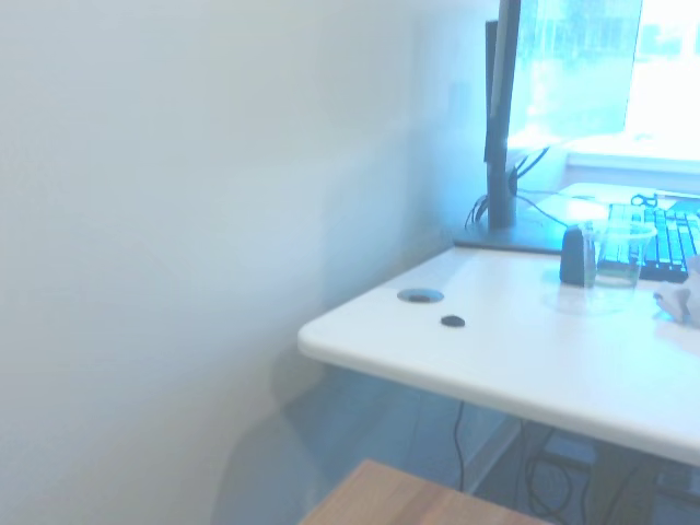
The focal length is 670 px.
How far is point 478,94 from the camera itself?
122.2 centimetres

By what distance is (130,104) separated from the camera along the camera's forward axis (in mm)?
612

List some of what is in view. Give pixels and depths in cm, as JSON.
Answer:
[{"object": "wooden table", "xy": [406, 502], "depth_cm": 51.9}, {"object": "white desk", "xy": [492, 362], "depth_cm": 68.6}]

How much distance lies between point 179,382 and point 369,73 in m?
0.483

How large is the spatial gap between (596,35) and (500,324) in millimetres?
562

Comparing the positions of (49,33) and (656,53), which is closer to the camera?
(49,33)

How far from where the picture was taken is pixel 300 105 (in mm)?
809

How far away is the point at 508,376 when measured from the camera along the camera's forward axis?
655 mm

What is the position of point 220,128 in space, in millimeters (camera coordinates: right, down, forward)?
(-134, -145, 707)

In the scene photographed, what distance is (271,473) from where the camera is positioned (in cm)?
87.6

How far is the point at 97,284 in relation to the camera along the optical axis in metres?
0.612

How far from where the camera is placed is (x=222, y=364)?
768 mm

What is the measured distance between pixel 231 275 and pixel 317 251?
162 millimetres

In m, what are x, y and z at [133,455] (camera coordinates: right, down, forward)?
(-0.214, 0.190, 0.679)

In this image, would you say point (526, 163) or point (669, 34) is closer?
point (526, 163)

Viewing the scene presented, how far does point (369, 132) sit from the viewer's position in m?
0.943

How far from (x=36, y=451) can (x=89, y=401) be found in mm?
60

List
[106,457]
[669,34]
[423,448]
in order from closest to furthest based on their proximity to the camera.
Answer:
[106,457]
[423,448]
[669,34]
